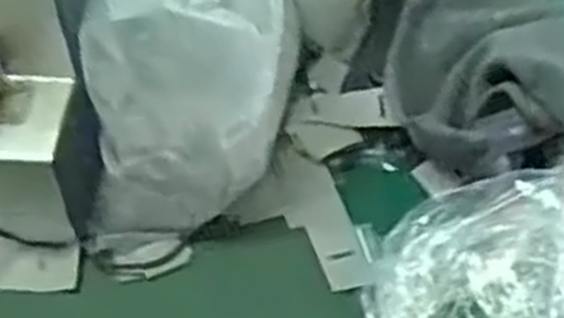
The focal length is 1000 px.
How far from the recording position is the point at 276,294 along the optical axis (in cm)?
54.2

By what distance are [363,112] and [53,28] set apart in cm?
18.8

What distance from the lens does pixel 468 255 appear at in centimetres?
54.3

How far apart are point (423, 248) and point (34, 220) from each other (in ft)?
0.686

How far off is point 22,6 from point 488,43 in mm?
265

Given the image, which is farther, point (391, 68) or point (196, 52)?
point (391, 68)

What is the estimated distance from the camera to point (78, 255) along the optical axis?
0.552 metres

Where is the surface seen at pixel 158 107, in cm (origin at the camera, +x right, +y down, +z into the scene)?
(-6.3, -2.6, 50.7)

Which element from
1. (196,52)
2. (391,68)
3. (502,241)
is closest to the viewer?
(196,52)

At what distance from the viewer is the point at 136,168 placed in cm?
52.8

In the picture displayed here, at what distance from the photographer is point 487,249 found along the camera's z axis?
54.1 cm

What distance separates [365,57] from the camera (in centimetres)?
62.6

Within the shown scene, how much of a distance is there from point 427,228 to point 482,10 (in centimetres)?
16.8

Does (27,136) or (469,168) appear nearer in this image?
(27,136)

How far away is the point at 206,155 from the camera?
20.58 inches

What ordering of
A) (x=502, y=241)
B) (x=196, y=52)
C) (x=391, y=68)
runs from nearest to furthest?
(x=196, y=52) → (x=502, y=241) → (x=391, y=68)

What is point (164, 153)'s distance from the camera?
52.0 centimetres

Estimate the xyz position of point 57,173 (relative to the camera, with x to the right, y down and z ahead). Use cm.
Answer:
(-11.7, 0.8, 52.7)

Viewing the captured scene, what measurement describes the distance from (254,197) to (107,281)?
9.4 centimetres

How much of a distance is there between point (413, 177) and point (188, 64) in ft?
0.583

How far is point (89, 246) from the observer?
55.6 cm

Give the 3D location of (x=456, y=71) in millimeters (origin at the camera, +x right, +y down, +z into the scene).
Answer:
(105, -52, 599)
